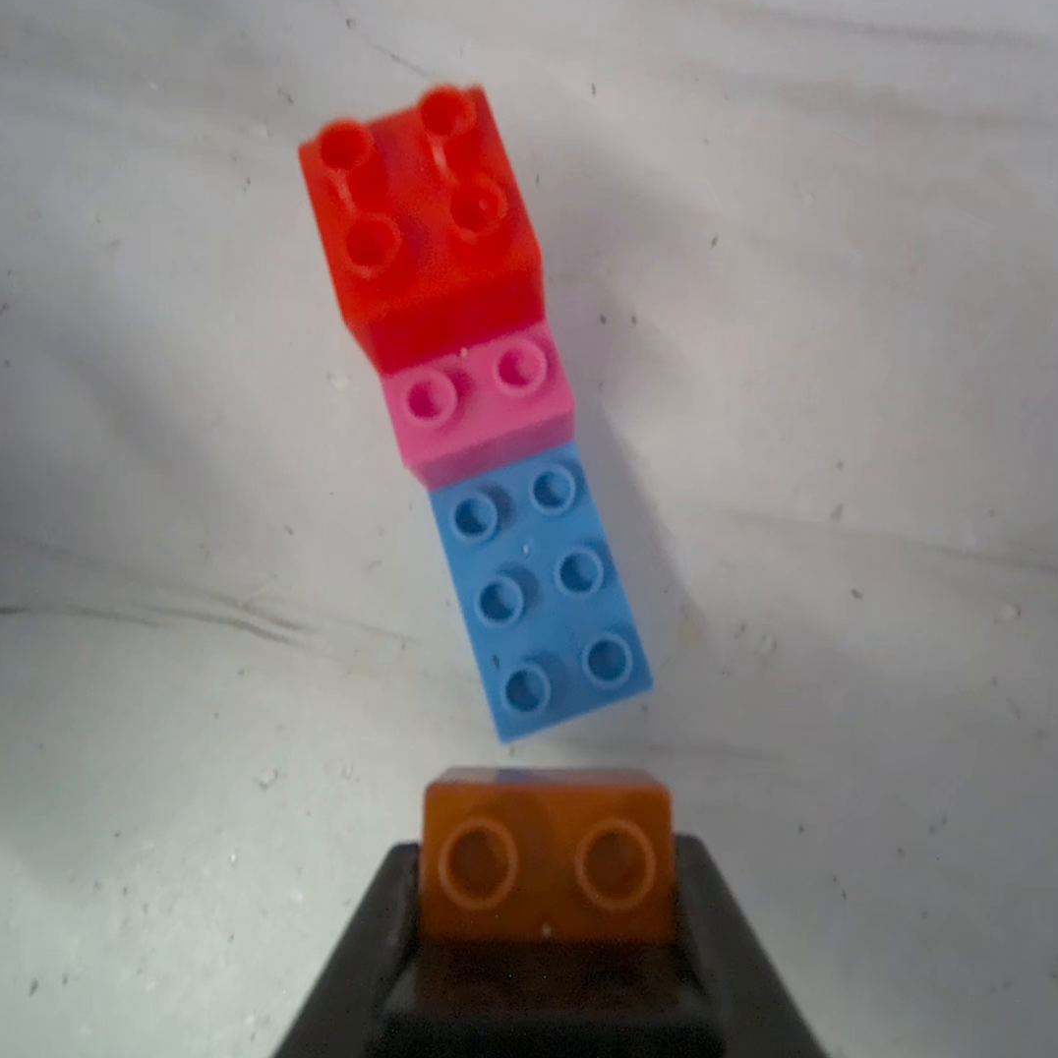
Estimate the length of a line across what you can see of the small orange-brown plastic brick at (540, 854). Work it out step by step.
Actual span ≈ 3.1 cm
Opposite edges: (421, 853), (673, 857)
Span in pixels = √((673 − 421)² + (857 − 853)²) = 252 px
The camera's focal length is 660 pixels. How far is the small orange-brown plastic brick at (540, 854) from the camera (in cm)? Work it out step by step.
Distance from the camera = focal length × actual span / span in pixels = 660 × 3.1 / 252 = 8.1 cm
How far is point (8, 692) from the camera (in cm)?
14.6
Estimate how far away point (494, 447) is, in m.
0.119
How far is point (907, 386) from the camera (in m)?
0.156
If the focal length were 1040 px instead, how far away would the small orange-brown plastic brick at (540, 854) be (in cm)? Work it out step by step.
Distance from the camera = focal length × actual span / span in pixels = 1040 × 3.1 / 252 = 12.8 cm
